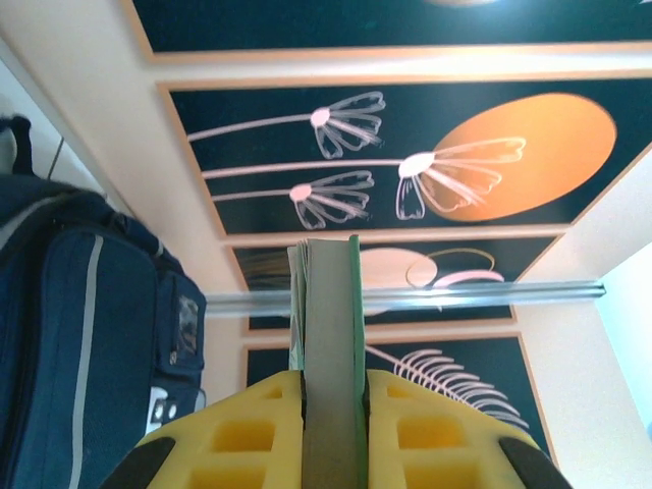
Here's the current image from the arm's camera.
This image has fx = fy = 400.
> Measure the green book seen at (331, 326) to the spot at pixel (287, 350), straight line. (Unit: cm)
84.0 centimetres
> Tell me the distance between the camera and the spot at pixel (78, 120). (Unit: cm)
44.5 centimetres
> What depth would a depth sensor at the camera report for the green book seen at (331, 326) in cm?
9.2 centimetres
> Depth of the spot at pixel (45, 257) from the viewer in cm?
29.2 centimetres
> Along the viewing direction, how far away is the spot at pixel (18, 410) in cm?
25.8 centimetres
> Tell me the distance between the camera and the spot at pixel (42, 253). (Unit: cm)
29.3 centimetres
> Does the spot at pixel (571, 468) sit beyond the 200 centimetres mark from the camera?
No
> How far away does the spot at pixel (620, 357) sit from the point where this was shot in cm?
87.6 centimetres
